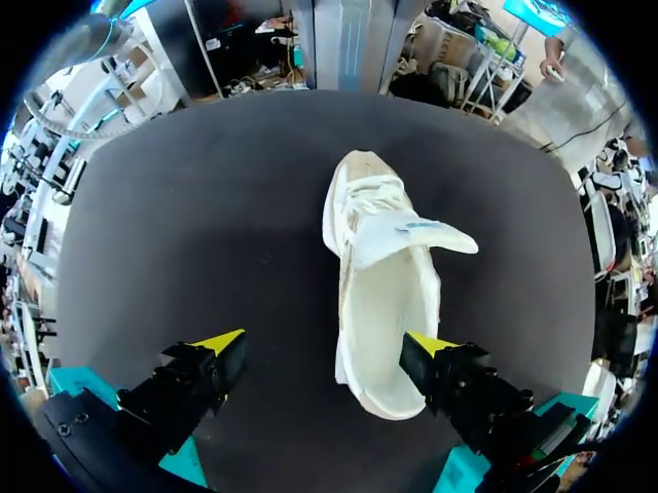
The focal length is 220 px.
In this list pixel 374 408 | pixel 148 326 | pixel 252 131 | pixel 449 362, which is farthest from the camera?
pixel 252 131

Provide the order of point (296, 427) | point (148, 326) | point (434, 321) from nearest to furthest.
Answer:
1. point (434, 321)
2. point (296, 427)
3. point (148, 326)

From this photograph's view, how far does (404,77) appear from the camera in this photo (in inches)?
51.32

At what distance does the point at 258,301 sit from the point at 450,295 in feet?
0.82

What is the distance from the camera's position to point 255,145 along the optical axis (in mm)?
310

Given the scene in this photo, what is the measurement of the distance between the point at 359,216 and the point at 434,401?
5.35 inches

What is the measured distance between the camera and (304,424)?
8.42 inches

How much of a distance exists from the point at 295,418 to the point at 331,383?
0.07m

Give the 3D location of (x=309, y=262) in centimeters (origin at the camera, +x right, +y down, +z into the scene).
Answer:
(-2.0, 1.3, 26.5)

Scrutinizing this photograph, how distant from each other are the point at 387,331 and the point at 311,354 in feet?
0.37

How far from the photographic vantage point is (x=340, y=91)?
0.34 metres

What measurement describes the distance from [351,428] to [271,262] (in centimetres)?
24.4

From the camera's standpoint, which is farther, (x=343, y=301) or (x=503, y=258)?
(x=503, y=258)

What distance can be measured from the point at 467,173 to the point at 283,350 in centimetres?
39.5

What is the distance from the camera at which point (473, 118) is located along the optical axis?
0.34 m

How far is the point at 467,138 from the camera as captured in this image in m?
0.32

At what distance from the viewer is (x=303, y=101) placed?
33.7cm

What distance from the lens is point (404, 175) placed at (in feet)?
0.97

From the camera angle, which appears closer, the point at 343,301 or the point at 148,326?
the point at 343,301

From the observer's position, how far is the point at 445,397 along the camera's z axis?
0.181 feet

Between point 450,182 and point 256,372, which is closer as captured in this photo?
point 256,372

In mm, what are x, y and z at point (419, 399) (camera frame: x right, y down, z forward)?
(71, 113, 127)

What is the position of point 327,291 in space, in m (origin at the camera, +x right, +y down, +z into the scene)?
(0.001, 0.047, 0.257)
